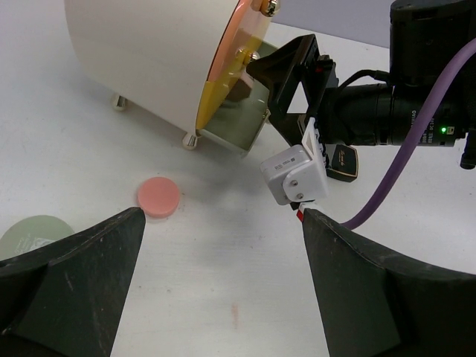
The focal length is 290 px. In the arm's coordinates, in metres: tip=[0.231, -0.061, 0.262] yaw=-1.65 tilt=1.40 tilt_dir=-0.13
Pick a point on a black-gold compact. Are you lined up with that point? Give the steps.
Black-gold compact: pixel (343, 162)
Going straight down, the gripper lands at: (171, 290)
Offset right in the picture ≈ 0.263 m
Offset up in the picture ≈ 0.215 m
Picture right, in the arm's axes = (cos(yaw), sin(yaw)) = (cos(-1.65), sin(-1.65)) = (-0.079, -0.997)
Picture up, in the arm's axes = (-sin(yaw), cos(yaw)) = (0.997, -0.079)
Move = offset right × picture right + offset up × picture up = 0.263 × (-0.079, -0.997) + 0.215 × (0.997, -0.079) = (0.194, -0.279) m
Goal = tip + move = (0.231, -0.061) + (0.194, -0.279) = (0.425, -0.340) m
Length of the move = √(0.194² + (-0.279)²) = 0.340 m
Lined up (within 0.02 m)? 0.340 ≥ 0.02, so no
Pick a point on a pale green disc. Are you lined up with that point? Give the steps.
Pale green disc: pixel (33, 232)
Going straight down, the gripper lands at: (171, 290)
Offset right in the picture ≈ -0.160 m
Offset up in the picture ≈ 0.047 m
Picture right, in the arm's axes = (cos(yaw), sin(yaw)) = (cos(-1.65), sin(-1.65)) = (-0.079, -0.997)
Picture up, in the arm's axes = (-sin(yaw), cos(yaw)) = (0.997, -0.079)
Move = offset right × picture right + offset up × picture up = -0.160 × (-0.079, -0.997) + 0.047 × (0.997, -0.079) = (0.059, 0.156) m
Goal = tip + move = (0.231, -0.061) + (0.059, 0.156) = (0.290, 0.095) m
Length of the move = √(0.059² + 0.156²) = 0.167 m
Lined up (within 0.02 m)? 0.167 ≥ 0.02, so no
